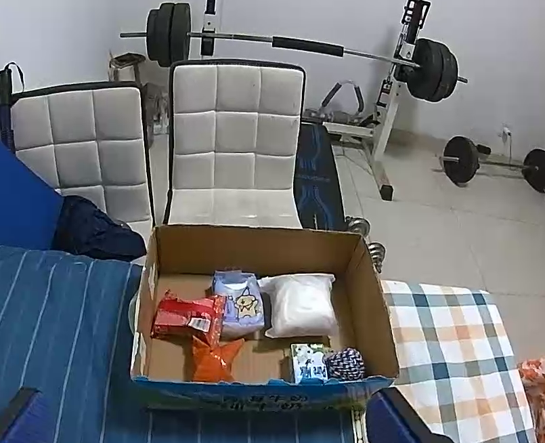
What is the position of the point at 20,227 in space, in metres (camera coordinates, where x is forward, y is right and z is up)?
(0.831, -0.573, -0.001)

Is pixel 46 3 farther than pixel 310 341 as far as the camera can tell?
Yes

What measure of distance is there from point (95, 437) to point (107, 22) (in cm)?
179.1

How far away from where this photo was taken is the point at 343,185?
2.096m

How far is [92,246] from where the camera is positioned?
0.966 m

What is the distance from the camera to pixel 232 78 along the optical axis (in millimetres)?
1111

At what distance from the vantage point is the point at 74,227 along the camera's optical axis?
3.203 feet

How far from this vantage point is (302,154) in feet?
6.261

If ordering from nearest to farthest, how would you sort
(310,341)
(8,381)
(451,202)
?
1. (8,381)
2. (310,341)
3. (451,202)

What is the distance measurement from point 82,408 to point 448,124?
8.360 feet

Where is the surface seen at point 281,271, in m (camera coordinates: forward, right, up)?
(0.675, 0.016, -0.081)

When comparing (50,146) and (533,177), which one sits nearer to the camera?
(50,146)

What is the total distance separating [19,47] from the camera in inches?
36.56

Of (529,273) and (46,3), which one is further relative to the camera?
(529,273)

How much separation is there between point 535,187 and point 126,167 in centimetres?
271.1

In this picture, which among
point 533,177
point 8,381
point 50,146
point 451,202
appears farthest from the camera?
point 533,177

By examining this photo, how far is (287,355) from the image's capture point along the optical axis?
587mm

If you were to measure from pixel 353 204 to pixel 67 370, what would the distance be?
1673mm

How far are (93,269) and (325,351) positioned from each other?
0.390 meters

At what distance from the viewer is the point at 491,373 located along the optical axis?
60.9 centimetres

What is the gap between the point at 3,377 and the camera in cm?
46.3

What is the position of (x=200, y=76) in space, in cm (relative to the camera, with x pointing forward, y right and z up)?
(109.1, -18.7, 40.4)

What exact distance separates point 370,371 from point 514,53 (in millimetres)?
2413
